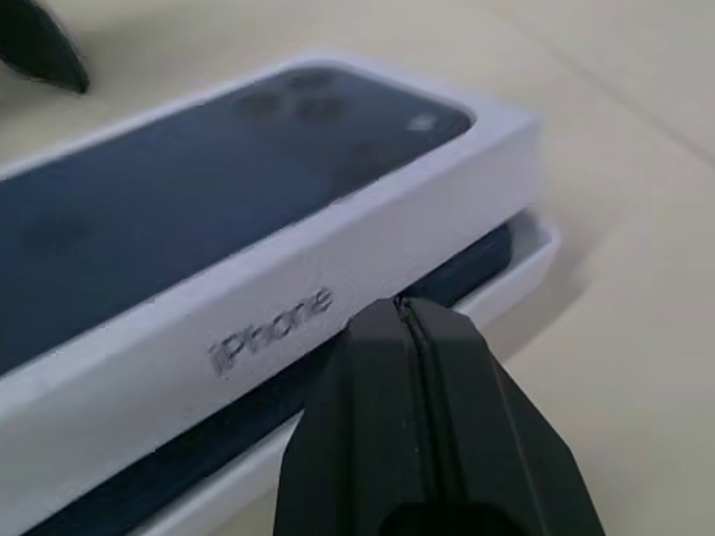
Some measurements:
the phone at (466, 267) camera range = 0.134 m
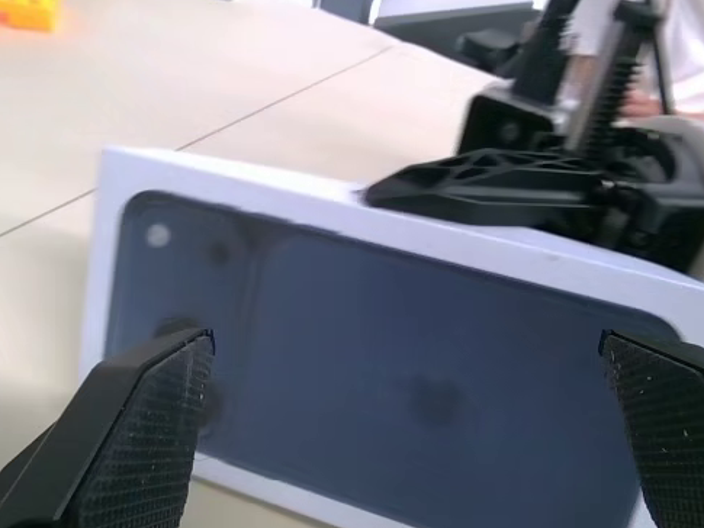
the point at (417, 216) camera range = 0.142 m
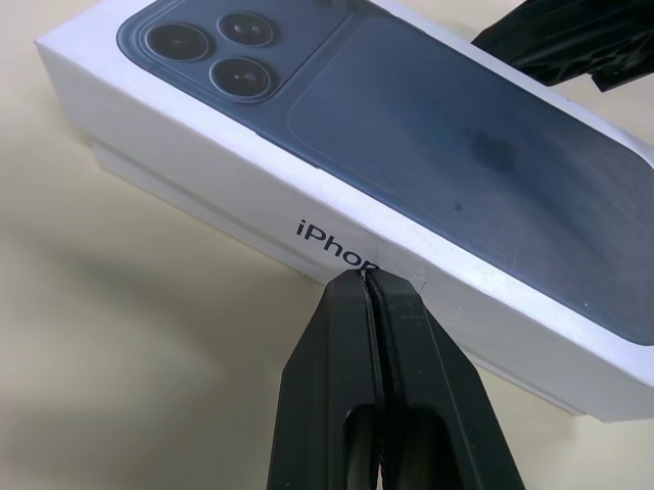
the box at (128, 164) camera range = 0.112 m
